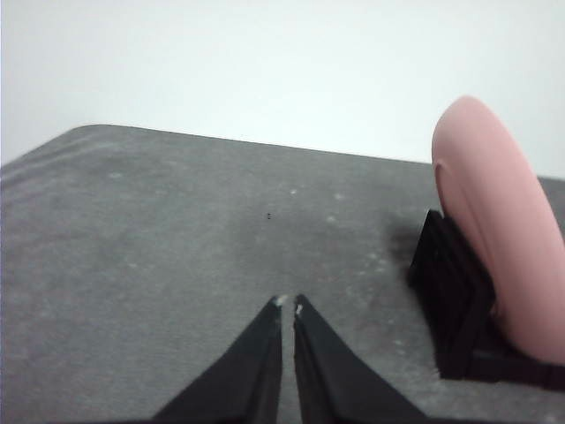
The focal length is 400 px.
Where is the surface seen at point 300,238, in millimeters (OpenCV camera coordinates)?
(13, 29, 445)

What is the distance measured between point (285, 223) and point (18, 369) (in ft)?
0.940

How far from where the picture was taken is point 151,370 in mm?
267

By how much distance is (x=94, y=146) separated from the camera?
0.620 metres

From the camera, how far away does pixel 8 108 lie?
70.0cm

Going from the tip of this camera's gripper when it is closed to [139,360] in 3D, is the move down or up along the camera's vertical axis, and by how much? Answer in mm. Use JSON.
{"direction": "down", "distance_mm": 71}

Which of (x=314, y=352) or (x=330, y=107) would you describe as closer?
(x=314, y=352)

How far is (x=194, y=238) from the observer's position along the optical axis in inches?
16.49

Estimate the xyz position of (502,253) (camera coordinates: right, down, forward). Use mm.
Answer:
(122, 24, 230)

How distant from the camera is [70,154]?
1.899 ft

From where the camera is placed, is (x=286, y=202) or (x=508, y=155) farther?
(x=286, y=202)

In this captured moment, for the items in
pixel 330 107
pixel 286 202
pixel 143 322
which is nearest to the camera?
pixel 143 322

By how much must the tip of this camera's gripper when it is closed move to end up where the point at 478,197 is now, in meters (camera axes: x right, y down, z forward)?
(0.111, -0.039, 0.116)

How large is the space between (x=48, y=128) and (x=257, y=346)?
0.777 m

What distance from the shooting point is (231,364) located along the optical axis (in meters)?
0.084

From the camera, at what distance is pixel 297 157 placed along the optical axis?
690 mm

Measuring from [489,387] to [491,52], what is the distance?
0.560 meters

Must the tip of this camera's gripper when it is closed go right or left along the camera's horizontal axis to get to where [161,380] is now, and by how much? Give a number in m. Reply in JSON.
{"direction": "left", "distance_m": 0.084}

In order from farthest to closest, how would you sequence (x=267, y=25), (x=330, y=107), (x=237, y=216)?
1. (x=330, y=107)
2. (x=267, y=25)
3. (x=237, y=216)

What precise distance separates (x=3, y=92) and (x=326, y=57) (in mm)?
553

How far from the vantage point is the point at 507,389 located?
293 mm

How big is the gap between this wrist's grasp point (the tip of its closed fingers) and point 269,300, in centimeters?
21.8

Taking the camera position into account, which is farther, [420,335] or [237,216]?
[237,216]

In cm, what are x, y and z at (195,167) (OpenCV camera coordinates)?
(-13.8, -6.6, 59.1)

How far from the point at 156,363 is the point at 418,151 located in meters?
0.601

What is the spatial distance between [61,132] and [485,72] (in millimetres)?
744

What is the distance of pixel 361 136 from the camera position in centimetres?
72.3
